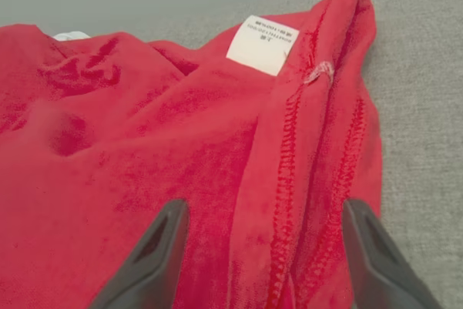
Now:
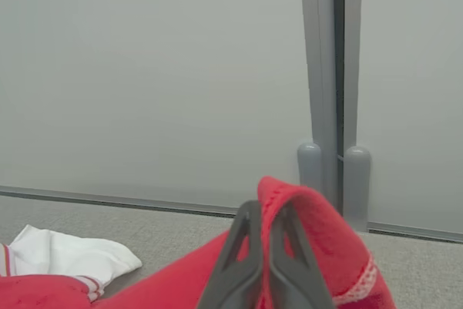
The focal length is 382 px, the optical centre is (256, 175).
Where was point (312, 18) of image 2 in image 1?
out of view
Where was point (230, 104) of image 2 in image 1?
out of view
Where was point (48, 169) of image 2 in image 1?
hidden
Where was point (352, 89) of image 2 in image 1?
out of view
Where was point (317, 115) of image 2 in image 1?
out of view
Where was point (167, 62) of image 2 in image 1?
out of view
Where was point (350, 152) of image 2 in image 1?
out of view
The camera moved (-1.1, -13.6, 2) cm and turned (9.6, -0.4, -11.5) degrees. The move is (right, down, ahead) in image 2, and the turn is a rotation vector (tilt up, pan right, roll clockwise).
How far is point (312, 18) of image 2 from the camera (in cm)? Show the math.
In image 1: out of view, so can't triangulate
Depth ≈ 45.3 cm
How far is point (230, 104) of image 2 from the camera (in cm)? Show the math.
In image 1: out of view, so can't triangulate
Depth ≈ 56.7 cm
